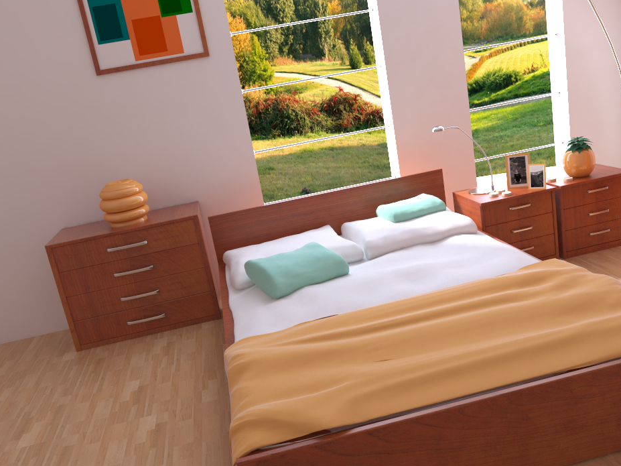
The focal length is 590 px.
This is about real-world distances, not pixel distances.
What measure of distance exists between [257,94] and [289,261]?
3165 millimetres

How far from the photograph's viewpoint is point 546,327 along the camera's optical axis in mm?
1960

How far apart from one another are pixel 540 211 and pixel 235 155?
1788 mm

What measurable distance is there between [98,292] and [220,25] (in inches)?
65.1

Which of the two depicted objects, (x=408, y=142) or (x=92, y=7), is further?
(x=408, y=142)

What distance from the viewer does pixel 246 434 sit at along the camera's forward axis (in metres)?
1.69

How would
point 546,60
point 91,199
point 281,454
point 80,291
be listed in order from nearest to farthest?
point 281,454, point 80,291, point 91,199, point 546,60

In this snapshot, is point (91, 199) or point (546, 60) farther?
point (546, 60)

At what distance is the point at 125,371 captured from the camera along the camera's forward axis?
295cm

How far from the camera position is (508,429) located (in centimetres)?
171

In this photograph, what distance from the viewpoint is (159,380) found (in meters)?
2.78

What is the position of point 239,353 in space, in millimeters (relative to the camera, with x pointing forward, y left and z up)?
(2097, 251, -425)

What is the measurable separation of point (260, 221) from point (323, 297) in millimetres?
1019

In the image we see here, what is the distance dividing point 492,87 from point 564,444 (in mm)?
4513

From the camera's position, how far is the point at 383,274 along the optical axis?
2692 millimetres

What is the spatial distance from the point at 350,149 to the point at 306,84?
0.76 m

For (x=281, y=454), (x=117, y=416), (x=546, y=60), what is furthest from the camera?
(x=546, y=60)

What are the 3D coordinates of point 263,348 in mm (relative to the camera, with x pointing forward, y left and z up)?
(2129, 168, -415)

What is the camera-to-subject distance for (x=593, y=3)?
3.51 m

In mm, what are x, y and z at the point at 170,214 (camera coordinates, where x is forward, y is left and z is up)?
(3353, 791, 102)

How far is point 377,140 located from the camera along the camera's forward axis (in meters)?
5.84

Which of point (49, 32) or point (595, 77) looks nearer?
point (49, 32)

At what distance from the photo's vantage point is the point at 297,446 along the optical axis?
161cm
